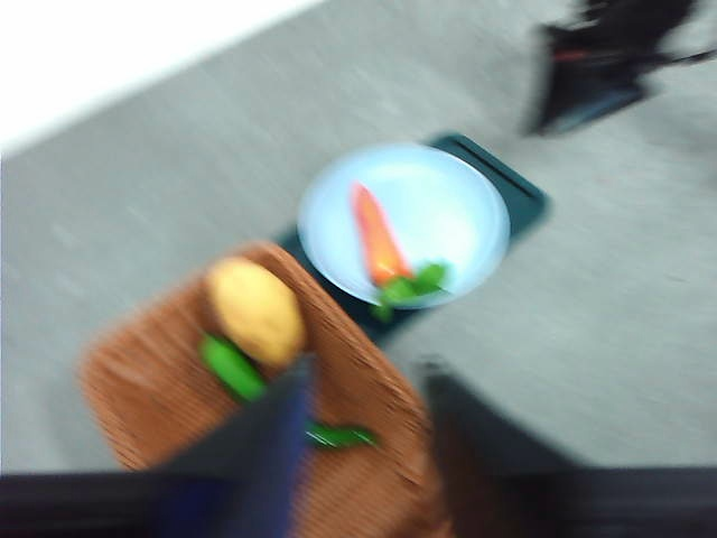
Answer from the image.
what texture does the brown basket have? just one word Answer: woven
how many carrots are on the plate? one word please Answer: one
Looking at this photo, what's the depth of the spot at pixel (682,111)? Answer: Roughly 61.0 cm.
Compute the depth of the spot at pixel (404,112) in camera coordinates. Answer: Roughly 64.9 cm.
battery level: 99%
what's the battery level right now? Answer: the battery level is at 99%.
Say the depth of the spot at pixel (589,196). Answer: Roughly 54.7 cm.
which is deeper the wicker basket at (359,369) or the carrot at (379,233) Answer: The carrot.
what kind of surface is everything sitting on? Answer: it's all sitting on a plain grey surface.
